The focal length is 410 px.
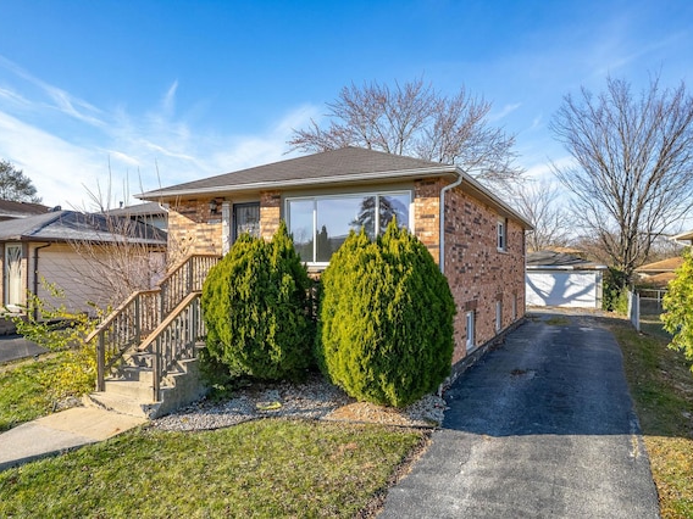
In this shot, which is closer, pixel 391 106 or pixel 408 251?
pixel 408 251

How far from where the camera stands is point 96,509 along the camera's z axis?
384cm

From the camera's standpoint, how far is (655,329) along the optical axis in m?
14.7

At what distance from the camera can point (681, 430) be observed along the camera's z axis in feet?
17.3

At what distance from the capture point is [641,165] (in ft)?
71.9

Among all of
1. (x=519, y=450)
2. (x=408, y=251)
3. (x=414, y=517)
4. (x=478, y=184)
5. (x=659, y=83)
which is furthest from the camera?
(x=659, y=83)

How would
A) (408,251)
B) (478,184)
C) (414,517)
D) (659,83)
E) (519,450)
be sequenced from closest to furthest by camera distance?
(414,517) → (519,450) → (408,251) → (478,184) → (659,83)

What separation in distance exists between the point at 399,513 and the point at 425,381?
2.22 m

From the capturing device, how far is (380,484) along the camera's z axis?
4065mm

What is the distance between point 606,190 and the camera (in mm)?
22984

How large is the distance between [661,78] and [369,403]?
81.6 ft

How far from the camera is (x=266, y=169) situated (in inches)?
388

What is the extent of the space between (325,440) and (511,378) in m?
4.41

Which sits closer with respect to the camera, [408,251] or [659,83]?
[408,251]

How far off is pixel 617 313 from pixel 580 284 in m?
2.88

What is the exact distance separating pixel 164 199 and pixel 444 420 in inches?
307

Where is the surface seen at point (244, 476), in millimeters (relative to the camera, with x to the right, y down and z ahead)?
(-1054, 2256, 4254)

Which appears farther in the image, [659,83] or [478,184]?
[659,83]

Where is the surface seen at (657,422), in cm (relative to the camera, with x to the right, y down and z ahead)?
(430, 225, 558)

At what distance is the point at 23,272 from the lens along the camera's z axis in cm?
1355

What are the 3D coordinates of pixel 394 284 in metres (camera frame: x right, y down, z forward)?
(0.67, 0.35, 5.66)

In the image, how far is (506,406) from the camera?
633cm

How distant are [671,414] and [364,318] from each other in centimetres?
472
